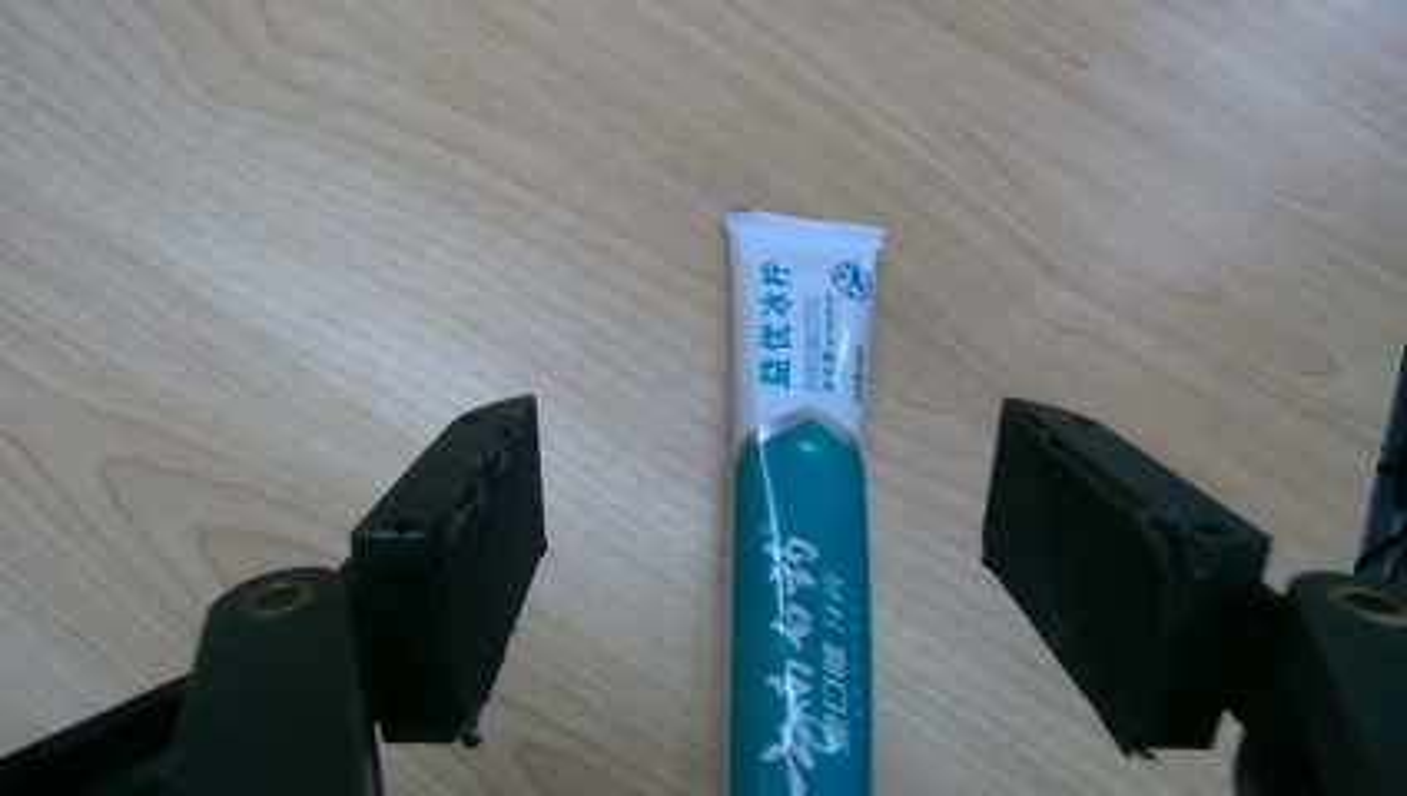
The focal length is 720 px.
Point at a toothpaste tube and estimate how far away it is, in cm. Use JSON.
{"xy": [804, 260], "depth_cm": 20.2}
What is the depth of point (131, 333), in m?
0.178
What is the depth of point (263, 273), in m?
0.189
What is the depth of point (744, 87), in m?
0.233
